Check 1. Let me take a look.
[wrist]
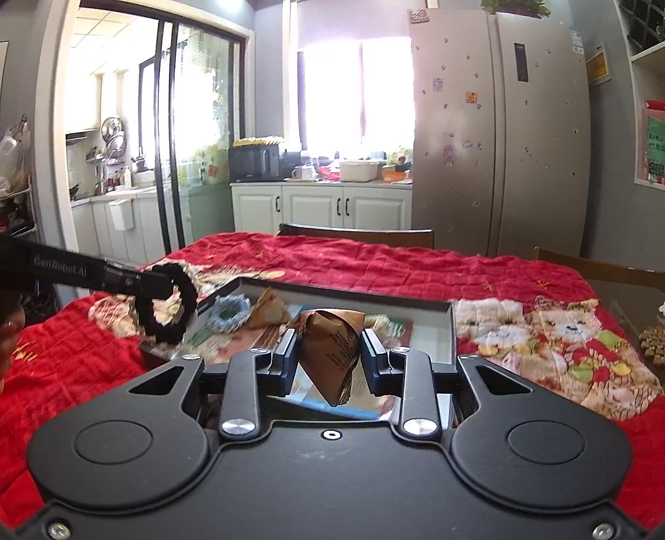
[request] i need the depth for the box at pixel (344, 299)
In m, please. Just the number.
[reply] 0.4
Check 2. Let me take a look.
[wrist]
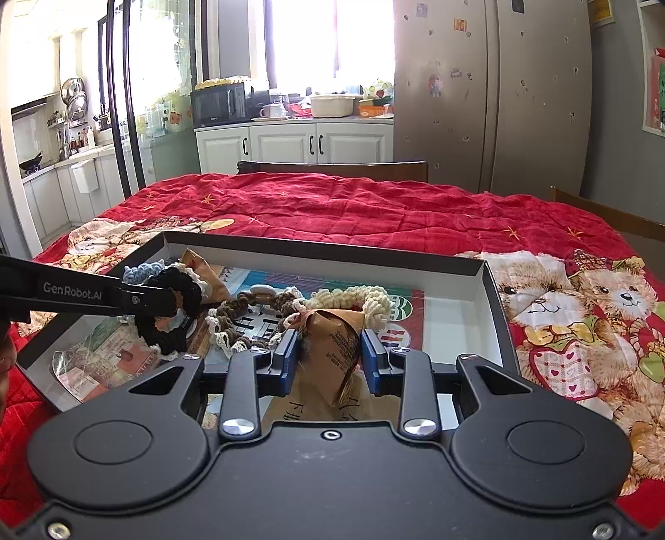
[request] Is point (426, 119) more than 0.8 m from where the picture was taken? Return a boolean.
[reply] true
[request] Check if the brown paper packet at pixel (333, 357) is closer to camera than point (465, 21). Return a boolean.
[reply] true
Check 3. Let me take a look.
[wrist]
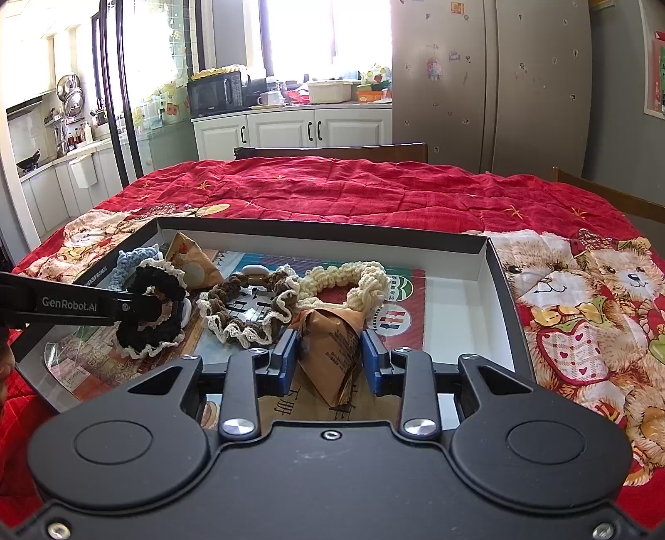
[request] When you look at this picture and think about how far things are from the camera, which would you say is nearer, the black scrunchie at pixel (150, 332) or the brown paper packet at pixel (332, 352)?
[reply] brown paper packet
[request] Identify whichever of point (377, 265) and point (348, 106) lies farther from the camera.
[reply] point (348, 106)
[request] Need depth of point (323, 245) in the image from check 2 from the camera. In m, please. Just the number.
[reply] 0.3
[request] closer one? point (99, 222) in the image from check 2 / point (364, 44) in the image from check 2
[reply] point (99, 222) in the image from check 2
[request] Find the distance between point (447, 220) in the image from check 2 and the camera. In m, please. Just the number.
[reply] 0.4
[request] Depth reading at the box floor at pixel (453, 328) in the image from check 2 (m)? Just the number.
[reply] 0.2
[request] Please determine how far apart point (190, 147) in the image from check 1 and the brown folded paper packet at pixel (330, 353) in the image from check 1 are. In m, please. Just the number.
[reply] 2.2
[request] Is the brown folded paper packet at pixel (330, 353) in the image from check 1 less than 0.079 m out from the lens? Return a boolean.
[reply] false
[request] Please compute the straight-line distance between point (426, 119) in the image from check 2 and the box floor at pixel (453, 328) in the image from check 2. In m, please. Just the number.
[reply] 1.2
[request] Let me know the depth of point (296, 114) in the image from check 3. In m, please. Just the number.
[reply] 1.6
